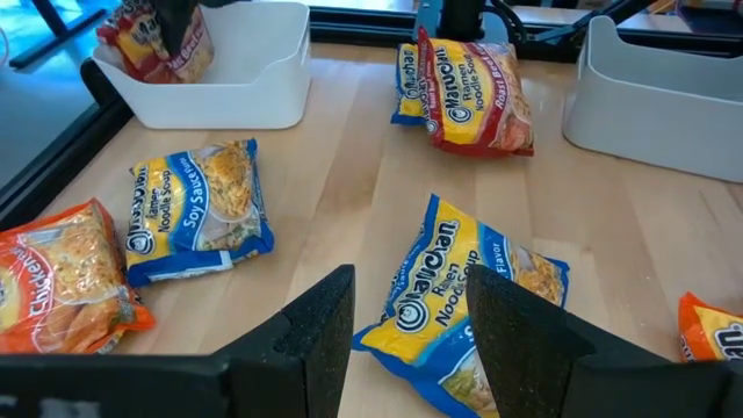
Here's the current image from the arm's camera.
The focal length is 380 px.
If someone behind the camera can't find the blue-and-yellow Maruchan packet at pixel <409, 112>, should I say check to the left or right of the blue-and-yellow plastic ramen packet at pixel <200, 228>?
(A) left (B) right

(B) right

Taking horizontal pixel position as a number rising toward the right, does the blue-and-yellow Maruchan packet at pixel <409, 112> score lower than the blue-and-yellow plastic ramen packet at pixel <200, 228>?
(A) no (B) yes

(A) no

